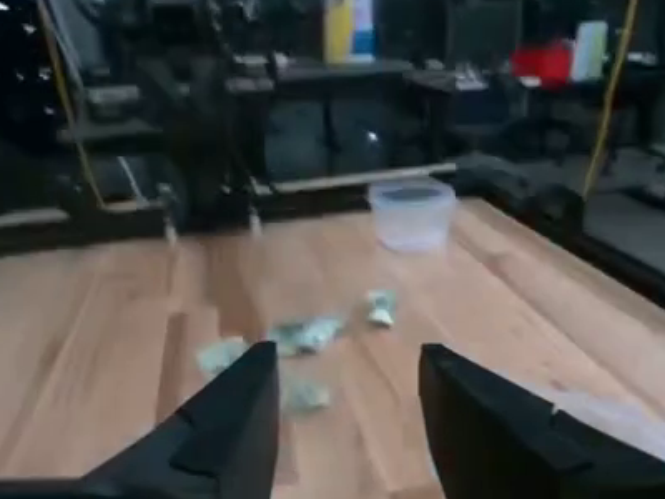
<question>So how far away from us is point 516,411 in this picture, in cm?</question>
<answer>approximately 7.5 centimeters</answer>
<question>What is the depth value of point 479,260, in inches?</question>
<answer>approximately 23.1 inches</answer>
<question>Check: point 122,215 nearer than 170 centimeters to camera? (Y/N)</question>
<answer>Y</answer>
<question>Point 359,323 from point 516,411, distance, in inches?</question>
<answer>approximately 15.9 inches</answer>
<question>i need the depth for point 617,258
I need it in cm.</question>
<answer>approximately 54.1 centimeters</answer>
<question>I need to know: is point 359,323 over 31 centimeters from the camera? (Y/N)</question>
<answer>Y</answer>
